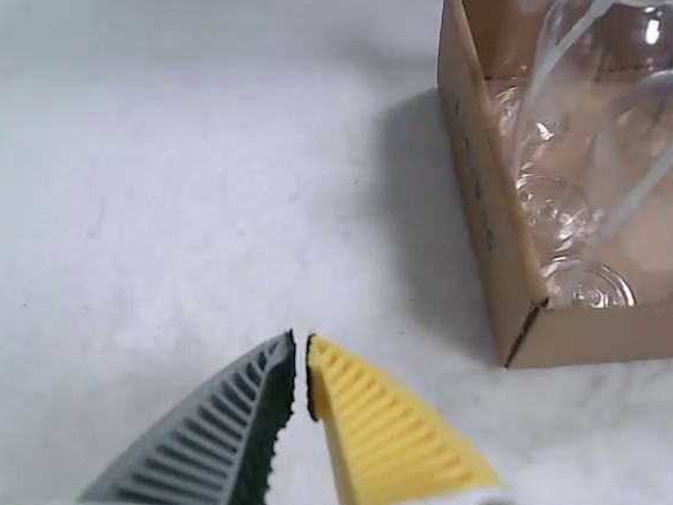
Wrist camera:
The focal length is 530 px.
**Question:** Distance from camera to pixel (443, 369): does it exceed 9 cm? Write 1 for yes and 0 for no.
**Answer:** 1

